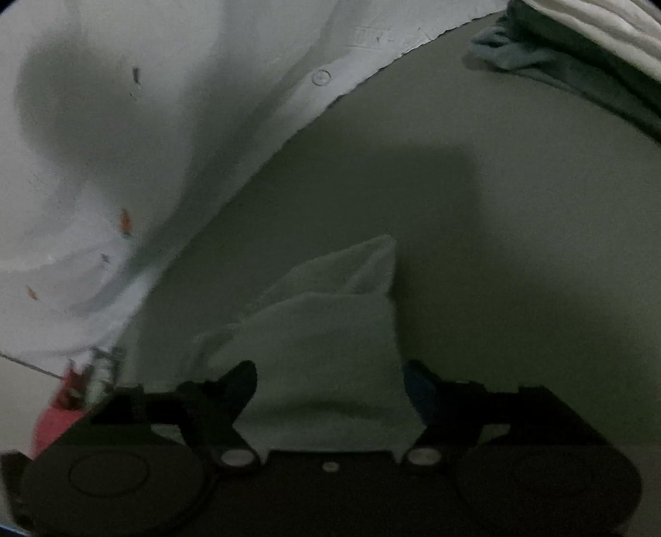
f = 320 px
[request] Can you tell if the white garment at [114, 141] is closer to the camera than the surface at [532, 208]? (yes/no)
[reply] no
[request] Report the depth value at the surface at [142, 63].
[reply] 32.2 centimeters
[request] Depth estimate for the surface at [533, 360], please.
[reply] 11.4 centimeters
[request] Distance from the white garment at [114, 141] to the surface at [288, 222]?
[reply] 35.9 centimeters
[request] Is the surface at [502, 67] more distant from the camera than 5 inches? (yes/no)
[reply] yes
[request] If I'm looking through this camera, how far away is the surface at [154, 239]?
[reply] 56.9 centimeters
